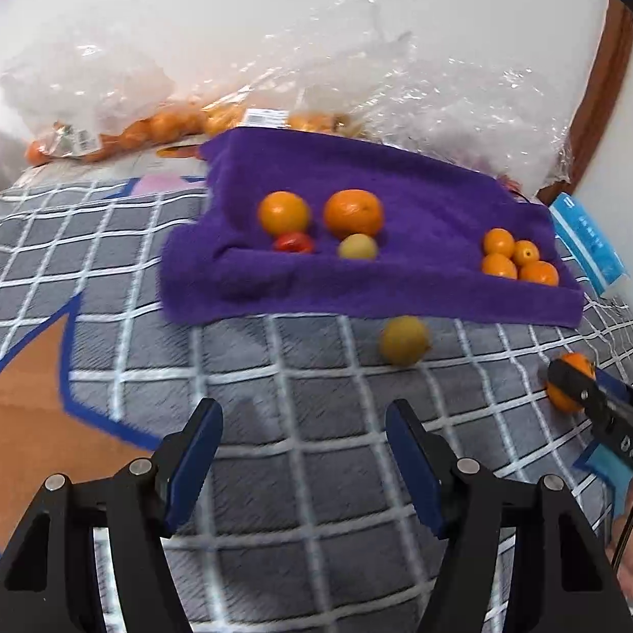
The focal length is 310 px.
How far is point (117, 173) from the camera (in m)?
0.241
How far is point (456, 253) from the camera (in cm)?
24.5
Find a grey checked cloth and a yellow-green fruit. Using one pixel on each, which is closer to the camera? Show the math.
Grey checked cloth: at (303, 532), depth ≈ 10.4 cm
Yellow-green fruit: at (405, 336), depth ≈ 15.9 cm
Comparison: 10.4 < 15.9
Closer to the camera: grey checked cloth
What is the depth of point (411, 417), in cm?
9.7
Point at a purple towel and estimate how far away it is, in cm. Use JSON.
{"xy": [221, 267], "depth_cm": 14.1}
